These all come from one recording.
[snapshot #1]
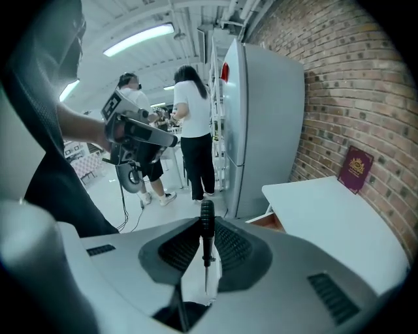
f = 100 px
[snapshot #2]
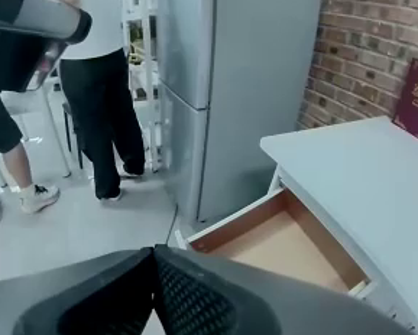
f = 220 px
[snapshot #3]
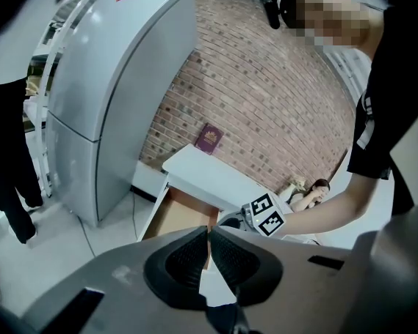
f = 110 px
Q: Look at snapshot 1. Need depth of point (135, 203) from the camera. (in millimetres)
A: 1148
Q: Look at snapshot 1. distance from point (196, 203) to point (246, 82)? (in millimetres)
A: 1226
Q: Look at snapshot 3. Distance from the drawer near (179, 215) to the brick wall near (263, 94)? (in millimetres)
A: 1065
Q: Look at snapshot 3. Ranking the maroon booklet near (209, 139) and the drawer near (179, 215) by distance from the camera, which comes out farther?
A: maroon booklet
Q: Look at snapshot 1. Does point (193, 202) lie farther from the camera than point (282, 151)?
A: yes
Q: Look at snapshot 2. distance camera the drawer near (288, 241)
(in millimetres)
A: 579
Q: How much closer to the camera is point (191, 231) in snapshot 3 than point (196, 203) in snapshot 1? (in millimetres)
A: 1081
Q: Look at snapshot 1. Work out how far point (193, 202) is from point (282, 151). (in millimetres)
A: 1072
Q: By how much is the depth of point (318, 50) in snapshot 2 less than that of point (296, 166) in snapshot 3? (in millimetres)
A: 150
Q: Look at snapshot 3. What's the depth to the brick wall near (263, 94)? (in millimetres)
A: 785
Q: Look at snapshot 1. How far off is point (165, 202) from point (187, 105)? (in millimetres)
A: 1094
